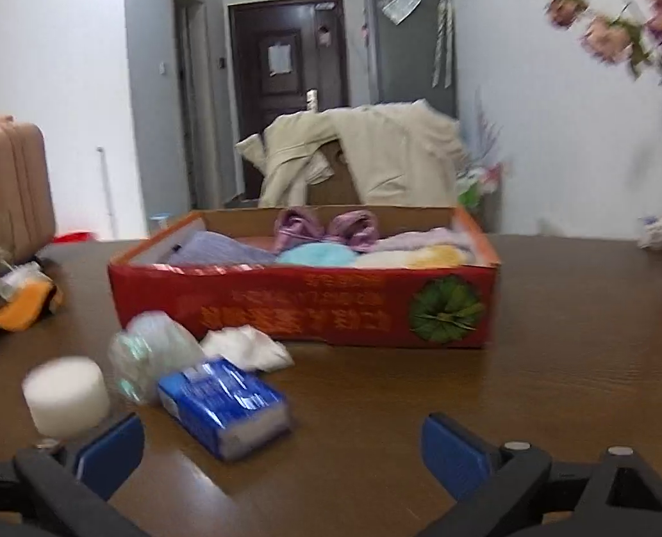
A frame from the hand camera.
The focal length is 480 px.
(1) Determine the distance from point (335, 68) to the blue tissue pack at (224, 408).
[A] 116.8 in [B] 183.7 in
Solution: B
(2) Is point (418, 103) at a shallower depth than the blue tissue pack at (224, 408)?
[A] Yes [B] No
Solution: B
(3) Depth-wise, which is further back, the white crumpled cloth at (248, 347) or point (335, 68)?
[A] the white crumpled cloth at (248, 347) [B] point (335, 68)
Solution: B
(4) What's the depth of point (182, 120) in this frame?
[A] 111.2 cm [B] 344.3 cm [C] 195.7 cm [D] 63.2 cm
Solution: B
